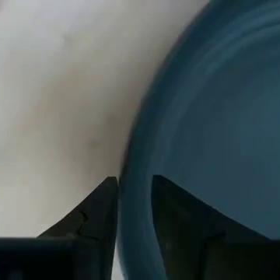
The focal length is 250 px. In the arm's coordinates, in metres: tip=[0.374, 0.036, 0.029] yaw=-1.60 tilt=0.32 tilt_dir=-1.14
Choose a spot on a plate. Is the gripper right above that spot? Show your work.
Plate: at (259, 116)
Where the gripper would land: (104, 162)
Gap right in the image ≈ 0.091 m
Gap up in the image ≈ 0.025 m
Image right, in the arm's axes = (cos(yaw), sin(yaw)) = (cos(-1.60), sin(-1.60)) = (-0.029, -1.000)
Image up, in the arm's axes = (-sin(yaw), cos(yaw)) = (1.000, -0.029)
Move = gap right · image right + gap up · image up = 0.091 · (-0.029, -1.000) + 0.025 · (1.000, -0.029) = (0.022, -0.092) m
Goal = tip + move = (0.374, 0.036) + (0.022, -0.092) = (0.396, -0.056) m
Distance to move = √(0.022² + (-0.092)²) = 0.095 m
Lined up (within 0.02 m)? 0.095 ≥ 0.02, so no
